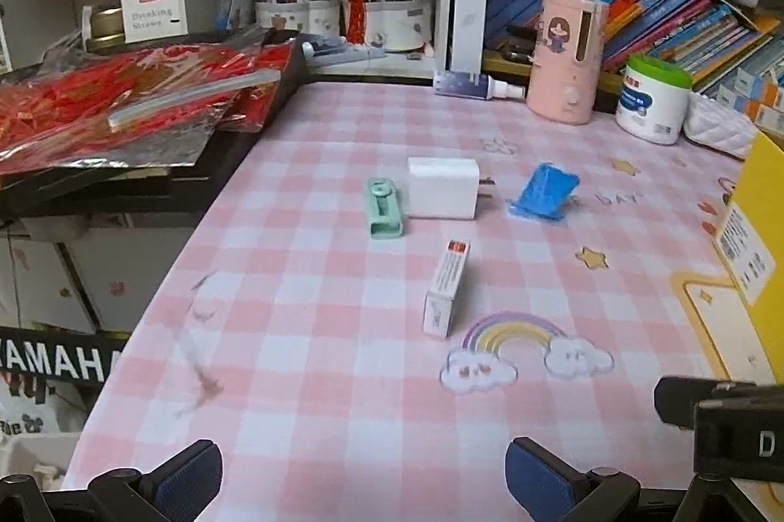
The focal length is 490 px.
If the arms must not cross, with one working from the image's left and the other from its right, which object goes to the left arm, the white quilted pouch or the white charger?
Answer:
the white charger
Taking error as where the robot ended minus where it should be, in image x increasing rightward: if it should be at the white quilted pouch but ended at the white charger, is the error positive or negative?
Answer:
negative
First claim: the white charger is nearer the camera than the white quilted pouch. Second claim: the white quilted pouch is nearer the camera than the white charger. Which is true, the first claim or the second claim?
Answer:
the first claim
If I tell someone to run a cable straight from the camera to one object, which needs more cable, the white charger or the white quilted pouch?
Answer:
the white quilted pouch
